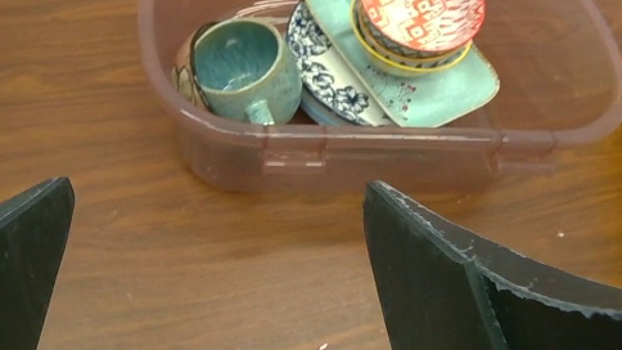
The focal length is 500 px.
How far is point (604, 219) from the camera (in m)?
0.52
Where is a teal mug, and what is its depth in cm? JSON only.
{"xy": [244, 67], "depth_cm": 49.0}
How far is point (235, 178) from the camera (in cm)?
46.0
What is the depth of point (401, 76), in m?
0.53
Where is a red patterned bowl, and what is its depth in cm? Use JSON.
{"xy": [422, 0], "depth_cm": 51.0}
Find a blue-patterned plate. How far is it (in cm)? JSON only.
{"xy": [330, 80], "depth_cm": 53.4}
